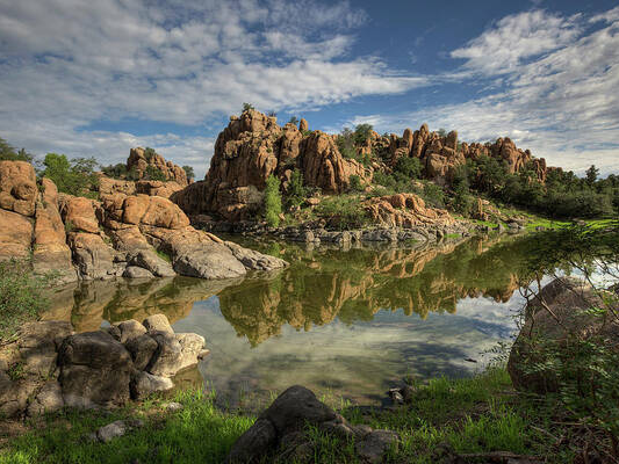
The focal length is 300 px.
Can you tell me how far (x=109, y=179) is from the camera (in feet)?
263

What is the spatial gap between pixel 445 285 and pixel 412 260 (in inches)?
429

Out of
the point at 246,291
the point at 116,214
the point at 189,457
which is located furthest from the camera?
the point at 116,214

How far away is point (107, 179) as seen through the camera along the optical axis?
3111 inches

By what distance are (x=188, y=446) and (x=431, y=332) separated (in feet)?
34.1

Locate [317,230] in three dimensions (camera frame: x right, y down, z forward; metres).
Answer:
(1.49, -0.32, 52.46)

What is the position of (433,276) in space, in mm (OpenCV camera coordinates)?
(9696, 3480, 22974)

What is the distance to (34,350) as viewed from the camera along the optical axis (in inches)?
306

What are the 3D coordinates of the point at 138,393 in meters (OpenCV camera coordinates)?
(-4.66, 4.43, 8.09)

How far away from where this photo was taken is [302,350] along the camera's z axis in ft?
37.0

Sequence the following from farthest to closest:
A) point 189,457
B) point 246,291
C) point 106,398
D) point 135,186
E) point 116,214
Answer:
point 135,186
point 116,214
point 246,291
point 106,398
point 189,457

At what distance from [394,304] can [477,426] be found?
1160cm

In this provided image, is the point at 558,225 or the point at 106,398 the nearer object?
the point at 558,225

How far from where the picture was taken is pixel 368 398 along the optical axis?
818 cm

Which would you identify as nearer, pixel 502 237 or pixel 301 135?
pixel 502 237

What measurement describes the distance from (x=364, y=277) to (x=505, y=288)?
946 cm

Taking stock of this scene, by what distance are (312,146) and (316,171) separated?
6615 mm

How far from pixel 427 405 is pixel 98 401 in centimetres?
836

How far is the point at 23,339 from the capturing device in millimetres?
7935

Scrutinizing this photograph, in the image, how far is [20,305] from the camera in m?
8.18

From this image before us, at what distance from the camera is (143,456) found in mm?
5212

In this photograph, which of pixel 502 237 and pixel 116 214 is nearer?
pixel 116 214

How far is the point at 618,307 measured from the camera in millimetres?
5496
